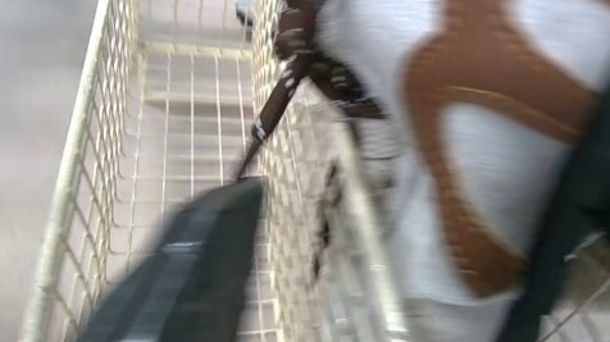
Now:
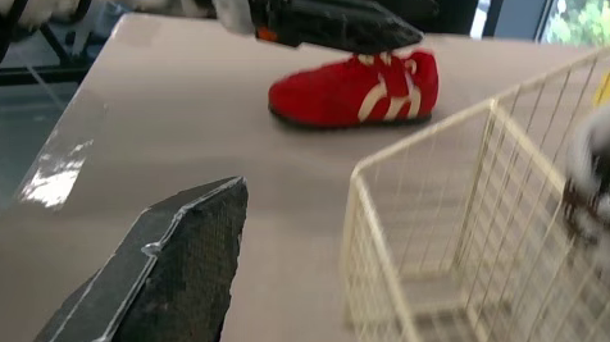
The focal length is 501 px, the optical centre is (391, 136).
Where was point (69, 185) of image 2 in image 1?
out of view
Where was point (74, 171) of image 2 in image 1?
out of view
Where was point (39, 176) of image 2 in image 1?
out of view
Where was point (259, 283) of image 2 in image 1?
[55, 39]
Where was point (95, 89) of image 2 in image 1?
out of view
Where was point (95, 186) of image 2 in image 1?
out of view
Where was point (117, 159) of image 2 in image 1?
out of view
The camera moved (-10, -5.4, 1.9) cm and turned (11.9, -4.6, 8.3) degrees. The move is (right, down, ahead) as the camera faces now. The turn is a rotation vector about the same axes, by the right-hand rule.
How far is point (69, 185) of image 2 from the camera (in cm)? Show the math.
Same point in image 1: out of view, so can't triangulate
Depth by eye ≈ 34.2 cm
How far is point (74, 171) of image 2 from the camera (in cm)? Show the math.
Same point in image 1: out of view, so can't triangulate
Depth by eye ≈ 35.4 cm
